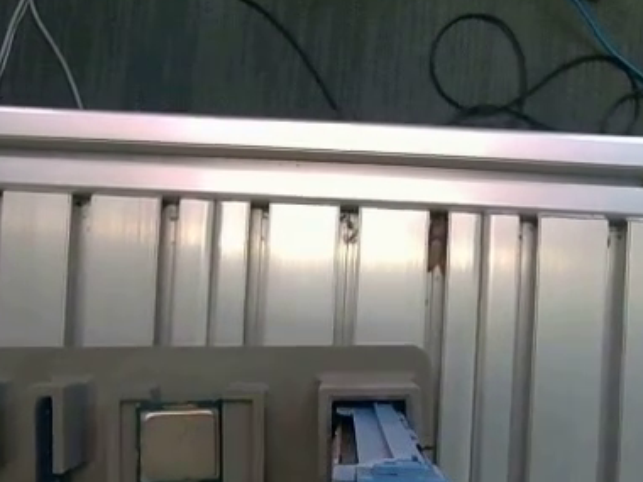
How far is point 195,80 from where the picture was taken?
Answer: around 1194 mm
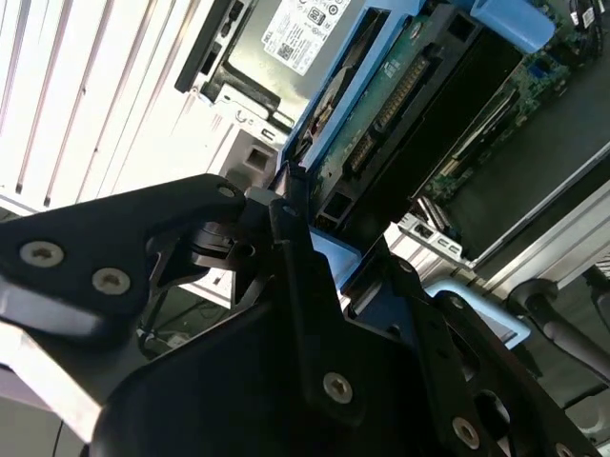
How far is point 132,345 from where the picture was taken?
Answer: around 68 mm
